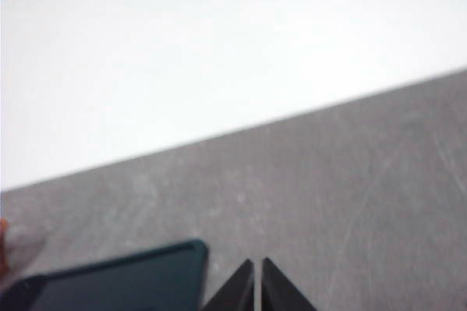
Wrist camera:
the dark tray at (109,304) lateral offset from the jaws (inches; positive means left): 6.2
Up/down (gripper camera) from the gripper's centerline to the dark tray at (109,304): down
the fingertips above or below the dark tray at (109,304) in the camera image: above
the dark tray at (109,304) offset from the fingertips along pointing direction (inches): 8.1
